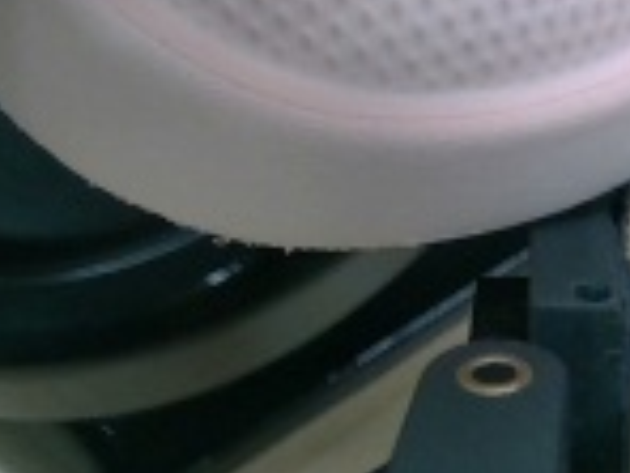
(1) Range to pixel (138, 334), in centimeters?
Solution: Approx. 11.3 cm.
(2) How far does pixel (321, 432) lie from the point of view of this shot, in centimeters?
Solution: Approx. 21.0 cm.
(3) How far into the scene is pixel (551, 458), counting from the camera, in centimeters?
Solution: Approx. 6.2 cm.
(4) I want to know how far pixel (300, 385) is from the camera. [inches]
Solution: Approx. 8.1 in.
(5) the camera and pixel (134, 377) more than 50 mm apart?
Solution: Yep.
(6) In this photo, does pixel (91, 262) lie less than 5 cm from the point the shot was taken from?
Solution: Nope.
